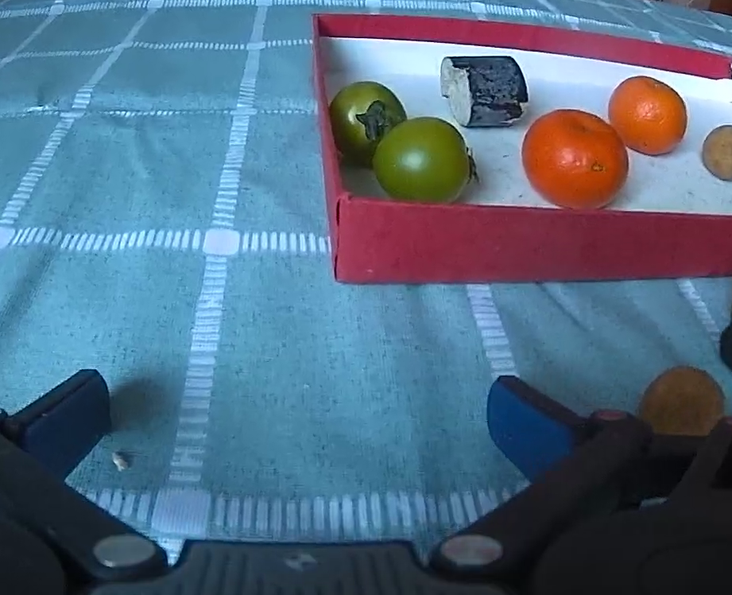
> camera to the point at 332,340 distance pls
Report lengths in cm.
17.9 centimeters
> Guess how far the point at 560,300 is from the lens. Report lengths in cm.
20.0 centimeters
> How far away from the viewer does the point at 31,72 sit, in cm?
31.0 centimeters
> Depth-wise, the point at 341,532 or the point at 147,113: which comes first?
the point at 341,532
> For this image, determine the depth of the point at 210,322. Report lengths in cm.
17.9 centimeters
